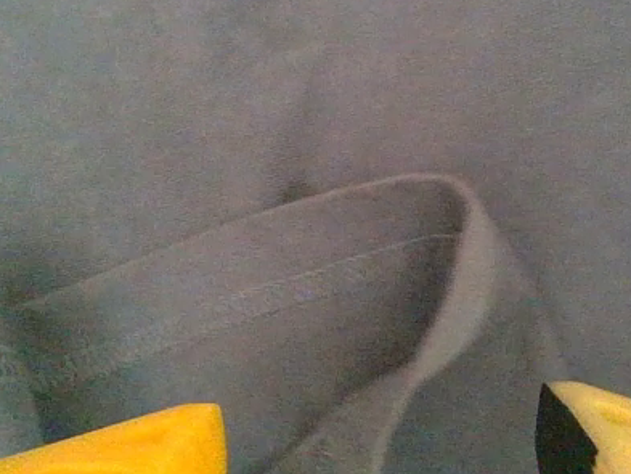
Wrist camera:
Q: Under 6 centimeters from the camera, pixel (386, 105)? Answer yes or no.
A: no
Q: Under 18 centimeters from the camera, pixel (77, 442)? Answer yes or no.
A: yes
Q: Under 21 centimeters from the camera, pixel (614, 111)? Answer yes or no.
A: yes
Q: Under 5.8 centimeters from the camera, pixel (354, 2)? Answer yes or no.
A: no
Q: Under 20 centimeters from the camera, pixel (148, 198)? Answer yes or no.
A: yes
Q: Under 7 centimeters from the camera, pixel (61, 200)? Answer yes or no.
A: no
